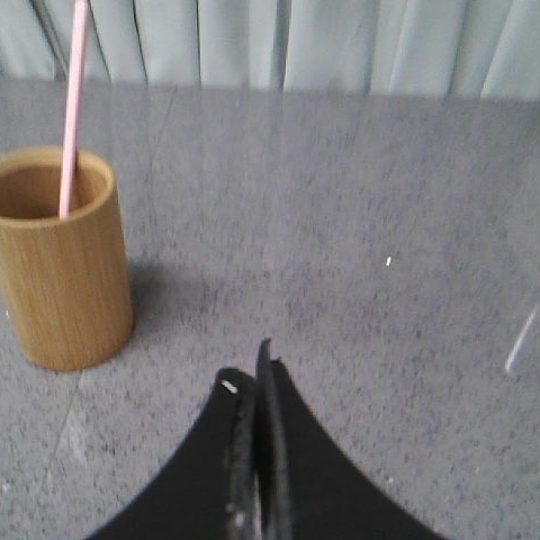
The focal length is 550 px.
### Would taping a card over the right half of the image leave the yellow-brown bamboo cylinder at pixel column 60, row 269 mostly uncovered? Format: JSON
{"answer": "yes"}

### To close up the packing gap between the gripper and the yellow-brown bamboo cylinder at pixel column 60, row 269, which direction should the yellow-brown bamboo cylinder at pixel column 60, row 269 be pushed, as seen from the camera, left or right? Format: JSON
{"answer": "right"}

